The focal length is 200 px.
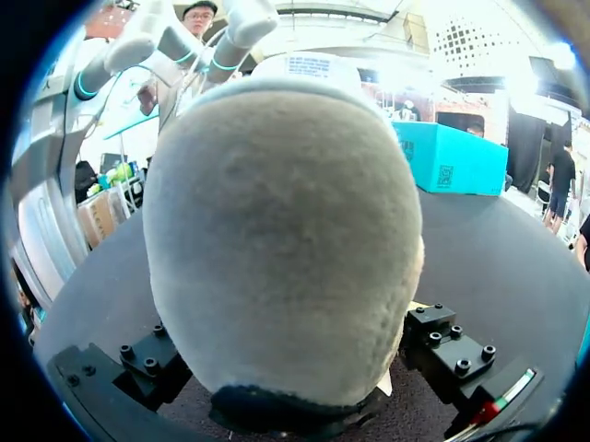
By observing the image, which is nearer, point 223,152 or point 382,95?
point 223,152

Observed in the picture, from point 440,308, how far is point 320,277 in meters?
0.067

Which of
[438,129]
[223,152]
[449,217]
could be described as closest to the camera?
[223,152]

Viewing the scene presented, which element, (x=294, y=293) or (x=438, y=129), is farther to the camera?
(x=438, y=129)

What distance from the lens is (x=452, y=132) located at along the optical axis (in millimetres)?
266

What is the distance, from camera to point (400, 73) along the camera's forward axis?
3.871 m

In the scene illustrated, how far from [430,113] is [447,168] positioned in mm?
6230

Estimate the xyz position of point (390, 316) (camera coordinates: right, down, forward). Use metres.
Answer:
(0.022, 0.024, 0.045)

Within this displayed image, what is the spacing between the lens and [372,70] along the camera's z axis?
13.443ft

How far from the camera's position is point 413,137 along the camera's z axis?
0.353 meters

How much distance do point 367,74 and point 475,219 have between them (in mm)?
6175

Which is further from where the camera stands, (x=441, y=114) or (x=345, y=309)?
(x=441, y=114)

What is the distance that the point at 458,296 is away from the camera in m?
0.118

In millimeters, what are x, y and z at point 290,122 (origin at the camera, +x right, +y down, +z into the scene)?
(-4, -22, 36)

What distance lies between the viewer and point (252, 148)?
0.119ft

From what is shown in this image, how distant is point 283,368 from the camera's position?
4.0cm

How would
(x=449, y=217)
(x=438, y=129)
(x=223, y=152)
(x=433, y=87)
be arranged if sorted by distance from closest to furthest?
(x=223, y=152) < (x=449, y=217) < (x=438, y=129) < (x=433, y=87)

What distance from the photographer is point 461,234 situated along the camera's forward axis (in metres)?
0.197

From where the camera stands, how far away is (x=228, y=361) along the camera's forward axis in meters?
0.039

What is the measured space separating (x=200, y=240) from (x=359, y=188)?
36 mm

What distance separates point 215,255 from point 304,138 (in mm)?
31

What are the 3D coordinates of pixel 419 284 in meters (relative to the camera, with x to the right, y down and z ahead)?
(0.094, 0.048, 0.139)

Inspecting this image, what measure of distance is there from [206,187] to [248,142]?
1.3 centimetres
